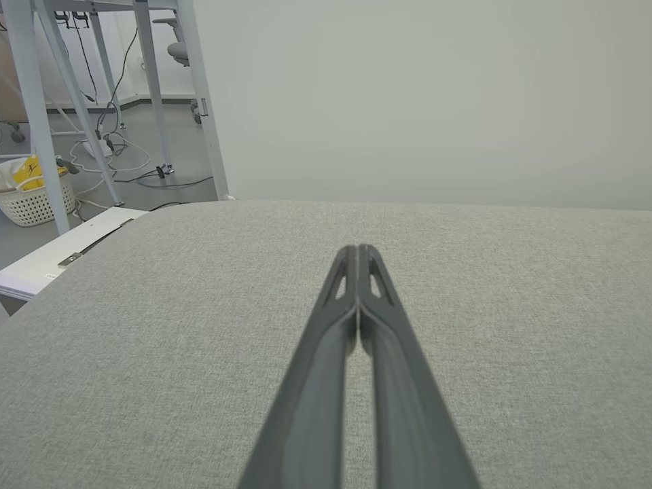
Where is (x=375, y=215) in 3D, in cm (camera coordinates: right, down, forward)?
(6.6, -3.9, 43.2)

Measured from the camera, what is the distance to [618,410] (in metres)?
0.202

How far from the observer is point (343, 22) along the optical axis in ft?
1.782

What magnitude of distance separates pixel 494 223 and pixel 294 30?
0.469 m

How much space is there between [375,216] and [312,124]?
1.043 ft

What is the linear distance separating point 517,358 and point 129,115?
3.163 metres

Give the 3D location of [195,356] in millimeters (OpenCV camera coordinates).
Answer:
(-100, 86, 261)

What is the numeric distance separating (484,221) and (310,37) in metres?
0.436

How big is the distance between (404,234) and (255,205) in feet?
0.757

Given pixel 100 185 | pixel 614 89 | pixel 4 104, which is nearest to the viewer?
pixel 614 89

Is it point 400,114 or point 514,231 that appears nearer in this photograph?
point 514,231

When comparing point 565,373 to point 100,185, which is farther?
point 100,185

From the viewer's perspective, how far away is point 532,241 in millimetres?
362

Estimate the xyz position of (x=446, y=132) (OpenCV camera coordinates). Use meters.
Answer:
(0.235, -0.218, 0.619)

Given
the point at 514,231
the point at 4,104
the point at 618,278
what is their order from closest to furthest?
1. the point at 618,278
2. the point at 514,231
3. the point at 4,104

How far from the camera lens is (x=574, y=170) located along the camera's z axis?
618 mm

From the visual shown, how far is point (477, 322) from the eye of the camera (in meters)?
0.267

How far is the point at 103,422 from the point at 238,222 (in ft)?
0.858

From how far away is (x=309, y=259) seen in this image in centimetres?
34.9

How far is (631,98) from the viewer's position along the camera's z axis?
1.729ft

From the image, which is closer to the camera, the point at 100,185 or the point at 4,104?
the point at 100,185

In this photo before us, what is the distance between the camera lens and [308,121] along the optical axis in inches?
25.82

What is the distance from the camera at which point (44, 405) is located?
236 mm
